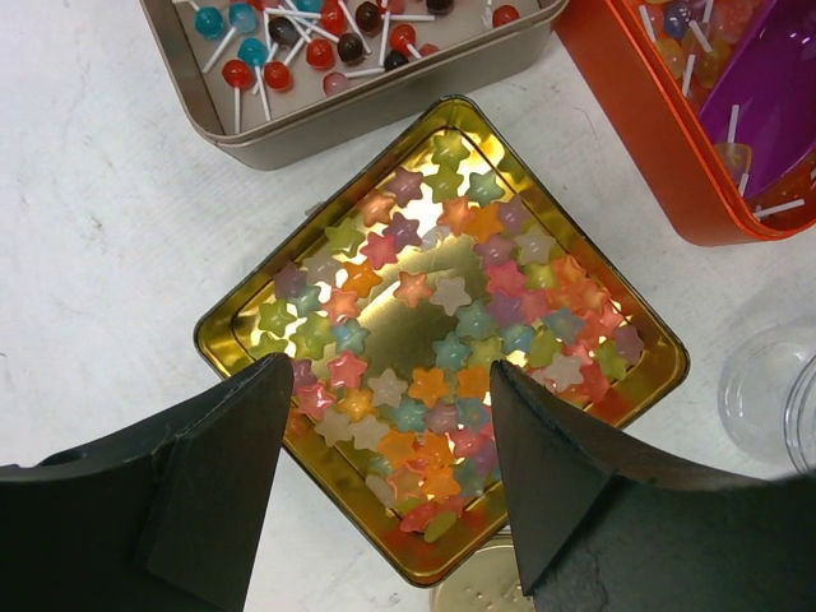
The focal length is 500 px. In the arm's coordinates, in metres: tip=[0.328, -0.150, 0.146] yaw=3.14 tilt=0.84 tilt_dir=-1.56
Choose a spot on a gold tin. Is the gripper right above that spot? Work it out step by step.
Gold tin: pixel (227, 334)
Going straight down, the gripper lands at: (404, 333)
Offset right in the image ≈ -0.093 m
Offset up in the image ≈ 0.000 m
Image right, in the arm's axes = (cos(yaw), sin(yaw)) = (cos(3.14), sin(3.14)) = (-1.000, 0.002)
Image up, in the arm's axes = (-sin(yaw), cos(yaw)) = (-0.002, -1.000)
Move = offset right × image right + offset up × image up = -0.093 × (-1.000, 0.002) + 0.000 × (-0.002, -1.000) = (0.093, 0.000) m
New position = tip + move = (0.328, -0.150) + (0.093, 0.000) = (0.421, -0.150) m
Length of the move = √(0.093² + 0.000²) = 0.093 m
Lined up (within 0.02 m)? 0.093 ≥ 0.02, so no
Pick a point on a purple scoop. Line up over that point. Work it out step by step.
Purple scoop: pixel (769, 77)
Going straight down, the gripper lands at: (404, 333)
Offset right in the image ≈ 0.186 m
Offset up in the image ≈ 0.132 m
Image right, in the arm's axes = (cos(yaw), sin(yaw)) = (cos(3.14), sin(3.14)) = (-1.000, 0.002)
Image up, in the arm's axes = (-sin(yaw), cos(yaw)) = (-0.002, -1.000)
Move = offset right × image right + offset up × image up = 0.186 × (-1.000, 0.002) + 0.132 × (-0.002, -1.000) = (-0.186, -0.132) m
New position = tip + move = (0.328, -0.150) + (-0.186, -0.132) = (0.142, -0.282) m
Length of the move = √((-0.186)² + (-0.132)²) = 0.228 m
Lined up to begin with (within 0.02 m)? 0.228 ≥ 0.02, so no
